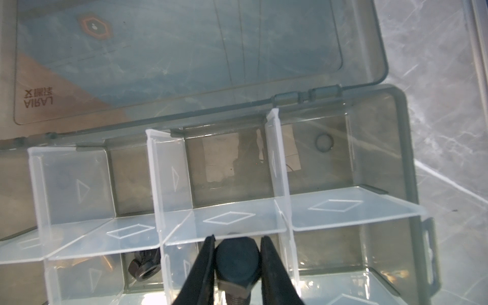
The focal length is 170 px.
> Would 'it's to the left of the black screw seen at column 237, row 261' be a correct hint for locating the black nut seen at column 143, row 269 in this photo?
[A] yes
[B] no
[A]
> What sign is the smoky-grey organiser box seen at column 401, row 148's horizontal offset from centre if rightward counts as positive, negative or positive?
[A] positive
[B] negative
[A]
> If the black nut seen at column 143, row 269 tows the black screw seen at column 237, row 261 behind it, which way is the pair heading in the image, left or right?
[A] left
[B] right
[A]
